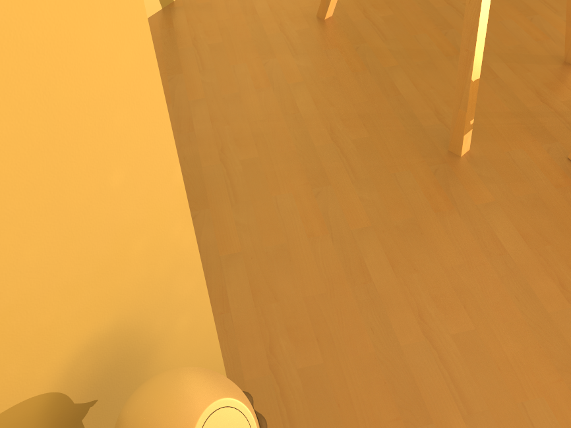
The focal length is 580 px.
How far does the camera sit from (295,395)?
53.7 inches

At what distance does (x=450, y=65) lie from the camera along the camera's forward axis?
231 cm

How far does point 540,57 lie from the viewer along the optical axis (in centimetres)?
232

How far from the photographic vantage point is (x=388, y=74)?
89.9 inches

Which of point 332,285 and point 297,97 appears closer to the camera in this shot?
point 332,285

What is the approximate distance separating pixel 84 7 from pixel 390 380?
1071 millimetres

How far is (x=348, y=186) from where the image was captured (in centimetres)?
185

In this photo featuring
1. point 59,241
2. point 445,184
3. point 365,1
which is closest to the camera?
point 59,241

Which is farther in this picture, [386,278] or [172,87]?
[172,87]

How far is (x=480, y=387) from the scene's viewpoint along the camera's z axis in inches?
53.6

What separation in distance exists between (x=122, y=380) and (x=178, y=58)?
5.65 feet

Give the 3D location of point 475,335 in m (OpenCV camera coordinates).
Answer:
(0.47, 0.30, 1.46)

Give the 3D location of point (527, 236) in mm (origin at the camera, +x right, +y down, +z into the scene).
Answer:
(685, 62, 1676)

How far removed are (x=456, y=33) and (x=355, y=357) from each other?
162 cm

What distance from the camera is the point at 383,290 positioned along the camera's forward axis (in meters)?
1.56

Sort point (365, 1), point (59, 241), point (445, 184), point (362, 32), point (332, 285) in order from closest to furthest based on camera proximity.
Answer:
point (59, 241), point (332, 285), point (445, 184), point (362, 32), point (365, 1)

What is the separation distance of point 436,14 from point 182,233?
2.02 meters

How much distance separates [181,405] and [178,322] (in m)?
0.33

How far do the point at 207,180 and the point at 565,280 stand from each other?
3.55ft

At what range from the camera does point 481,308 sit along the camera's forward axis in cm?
151

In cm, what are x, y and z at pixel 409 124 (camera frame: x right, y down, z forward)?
(43, -31, 205)

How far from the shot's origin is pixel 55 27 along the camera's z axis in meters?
0.63
